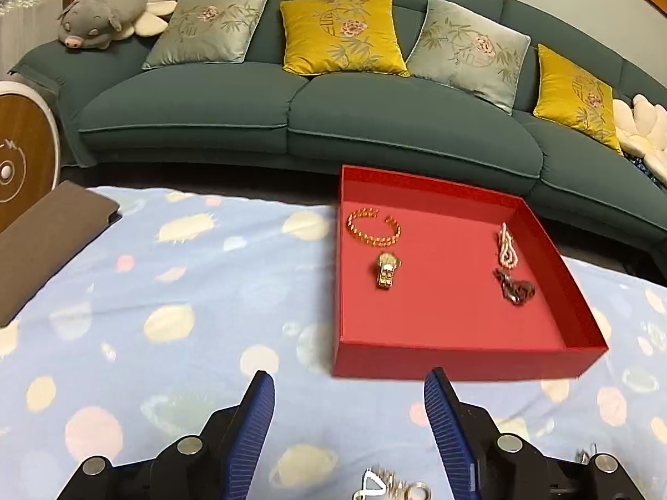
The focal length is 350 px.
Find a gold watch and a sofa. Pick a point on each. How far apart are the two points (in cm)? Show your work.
Gold watch: at (386, 269), depth ≈ 31.4 cm
Sofa: at (404, 125), depth ≈ 78.7 cm
Difference in the image plane ≈ 41.4 cm
Depth difference = 78.7 - 31.4 = 47.3 cm
Distance = √(difference in the image plane² + depth difference²) = √(41.4² + 47.3²) = 62.9 cm
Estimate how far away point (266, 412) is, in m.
0.110
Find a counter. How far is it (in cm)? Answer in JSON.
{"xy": [126, 320], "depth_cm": 25.0}
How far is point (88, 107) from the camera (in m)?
0.724
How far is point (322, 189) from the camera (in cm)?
115.9
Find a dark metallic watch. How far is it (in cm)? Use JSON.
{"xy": [515, 289], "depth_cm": 33.2}
